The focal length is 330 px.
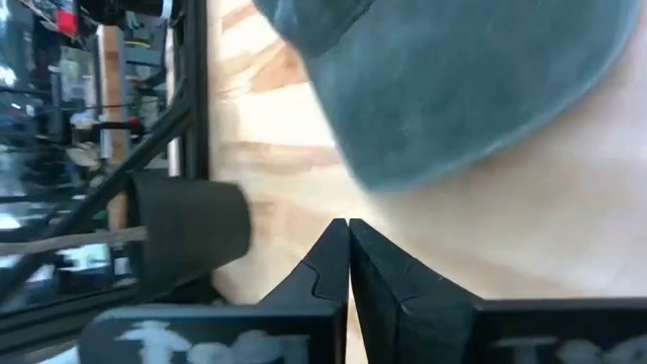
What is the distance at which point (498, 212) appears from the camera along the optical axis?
139mm

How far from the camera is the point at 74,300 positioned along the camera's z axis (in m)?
0.339

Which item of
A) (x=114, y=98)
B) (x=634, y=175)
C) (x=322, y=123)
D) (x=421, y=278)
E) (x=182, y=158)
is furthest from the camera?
(x=114, y=98)

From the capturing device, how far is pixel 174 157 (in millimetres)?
396

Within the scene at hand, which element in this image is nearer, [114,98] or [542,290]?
[542,290]

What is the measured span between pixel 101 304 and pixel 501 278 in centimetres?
39.2

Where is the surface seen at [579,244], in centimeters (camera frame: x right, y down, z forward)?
(9.3, 2.3, 11.7)

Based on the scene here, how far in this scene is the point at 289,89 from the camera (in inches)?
10.19

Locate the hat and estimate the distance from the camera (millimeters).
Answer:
[456,82], 120 millimeters

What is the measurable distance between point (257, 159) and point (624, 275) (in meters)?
0.262

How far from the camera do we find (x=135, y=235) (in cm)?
29.4

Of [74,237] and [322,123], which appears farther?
[74,237]

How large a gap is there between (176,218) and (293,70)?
158 millimetres

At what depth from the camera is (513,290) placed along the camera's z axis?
0.448ft

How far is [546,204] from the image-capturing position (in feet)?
0.410

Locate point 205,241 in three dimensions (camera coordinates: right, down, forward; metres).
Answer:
(-0.104, 0.054, 0.296)

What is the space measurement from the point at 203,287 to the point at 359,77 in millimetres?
360

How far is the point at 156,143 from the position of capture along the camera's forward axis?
37.0 centimetres
